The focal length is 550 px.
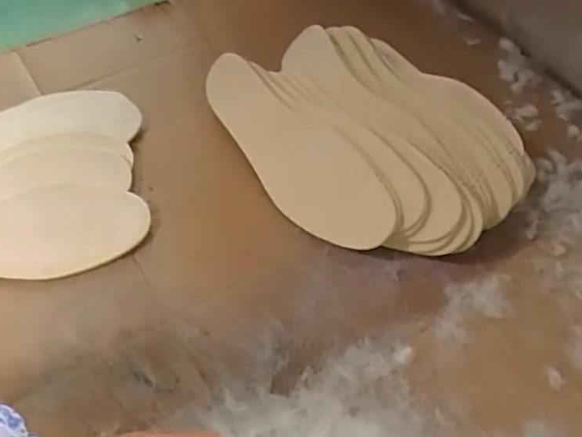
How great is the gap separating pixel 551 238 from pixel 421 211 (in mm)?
117

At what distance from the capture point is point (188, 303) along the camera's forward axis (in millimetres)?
496

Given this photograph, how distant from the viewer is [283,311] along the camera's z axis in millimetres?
494

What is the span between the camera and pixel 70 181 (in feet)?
1.75

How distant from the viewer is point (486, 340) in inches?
16.58

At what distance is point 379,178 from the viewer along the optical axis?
0.50 metres

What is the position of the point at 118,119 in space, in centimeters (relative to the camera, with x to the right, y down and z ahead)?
(-18.5, -10.6, 58.5)

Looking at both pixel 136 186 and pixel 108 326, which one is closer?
pixel 108 326

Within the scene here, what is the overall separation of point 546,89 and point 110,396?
1.979 feet

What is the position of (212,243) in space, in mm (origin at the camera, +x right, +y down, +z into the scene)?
(-77, 25, 537)

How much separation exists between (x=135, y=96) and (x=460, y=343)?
0.43 m

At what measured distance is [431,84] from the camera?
55.9 centimetres

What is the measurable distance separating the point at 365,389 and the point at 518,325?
0.13m

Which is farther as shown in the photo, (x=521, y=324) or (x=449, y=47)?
(x=449, y=47)

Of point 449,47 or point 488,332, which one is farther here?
point 449,47

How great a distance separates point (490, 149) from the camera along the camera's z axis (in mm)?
539

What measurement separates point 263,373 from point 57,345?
177 millimetres

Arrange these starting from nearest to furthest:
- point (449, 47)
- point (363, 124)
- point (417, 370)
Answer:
1. point (417, 370)
2. point (363, 124)
3. point (449, 47)

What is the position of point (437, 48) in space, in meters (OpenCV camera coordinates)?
(0.208, -0.241, 0.792)

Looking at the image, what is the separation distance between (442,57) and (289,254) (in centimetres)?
41.0

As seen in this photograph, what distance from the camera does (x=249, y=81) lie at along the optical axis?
0.57 meters

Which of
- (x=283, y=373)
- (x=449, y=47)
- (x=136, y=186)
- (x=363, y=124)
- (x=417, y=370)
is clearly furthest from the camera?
(x=449, y=47)

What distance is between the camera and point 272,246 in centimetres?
53.4
